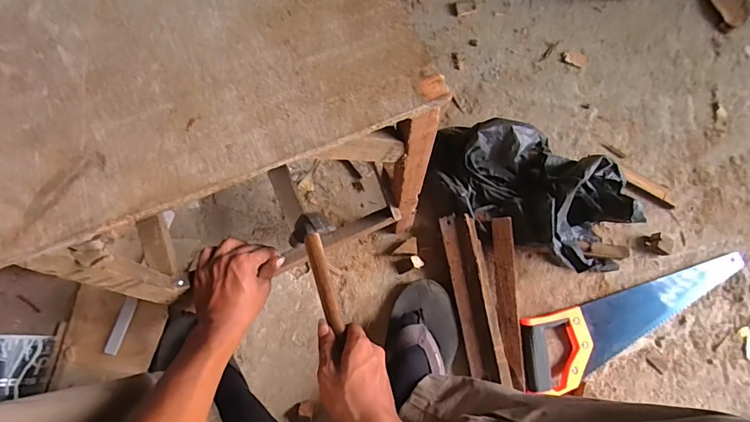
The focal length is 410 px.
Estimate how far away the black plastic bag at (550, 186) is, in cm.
68.4
